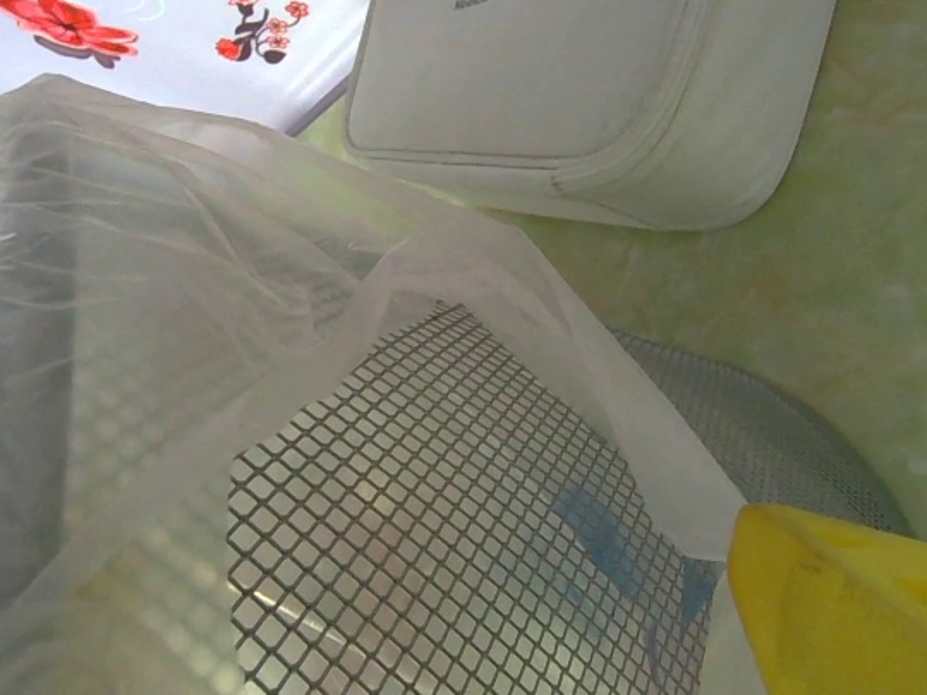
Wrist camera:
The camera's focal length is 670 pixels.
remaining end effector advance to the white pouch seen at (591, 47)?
8.5 inches
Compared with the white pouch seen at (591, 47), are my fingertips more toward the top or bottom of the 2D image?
bottom
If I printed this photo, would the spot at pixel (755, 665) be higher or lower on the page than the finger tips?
lower
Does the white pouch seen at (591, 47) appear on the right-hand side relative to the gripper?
yes
